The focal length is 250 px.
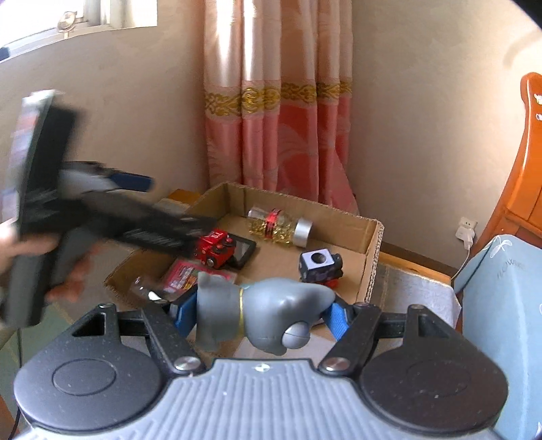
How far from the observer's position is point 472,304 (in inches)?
24.33

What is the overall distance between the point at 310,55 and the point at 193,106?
0.291 meters

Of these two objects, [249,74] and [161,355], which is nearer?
[161,355]

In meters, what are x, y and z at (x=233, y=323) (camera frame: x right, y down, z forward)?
(-0.013, 0.042, 0.110)

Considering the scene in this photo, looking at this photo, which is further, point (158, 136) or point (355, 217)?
point (158, 136)

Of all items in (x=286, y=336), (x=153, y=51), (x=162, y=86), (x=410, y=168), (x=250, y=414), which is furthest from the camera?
(x=410, y=168)

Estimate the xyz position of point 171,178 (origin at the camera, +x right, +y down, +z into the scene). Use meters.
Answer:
(-0.195, -0.115, 0.512)

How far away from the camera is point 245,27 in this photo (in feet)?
1.111

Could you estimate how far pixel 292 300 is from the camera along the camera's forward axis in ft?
0.342

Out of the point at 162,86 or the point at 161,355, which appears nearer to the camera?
the point at 161,355

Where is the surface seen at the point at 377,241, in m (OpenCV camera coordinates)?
(0.142, 0.012, 0.287)

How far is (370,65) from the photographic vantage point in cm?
70.3

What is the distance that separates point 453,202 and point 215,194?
96.9 centimetres

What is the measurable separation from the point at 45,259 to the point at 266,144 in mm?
471

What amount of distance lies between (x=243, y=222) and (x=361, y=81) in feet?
2.471

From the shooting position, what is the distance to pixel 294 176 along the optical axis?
0.704 metres

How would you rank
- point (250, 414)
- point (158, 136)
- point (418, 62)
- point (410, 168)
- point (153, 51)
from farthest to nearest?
point (410, 168)
point (418, 62)
point (158, 136)
point (153, 51)
point (250, 414)

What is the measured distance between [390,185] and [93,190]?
102.7 cm

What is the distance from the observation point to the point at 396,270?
0.342 meters

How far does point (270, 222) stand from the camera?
1.145 feet

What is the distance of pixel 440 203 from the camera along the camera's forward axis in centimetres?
85.4

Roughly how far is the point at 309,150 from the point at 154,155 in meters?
0.389

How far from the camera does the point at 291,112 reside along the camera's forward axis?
0.589m
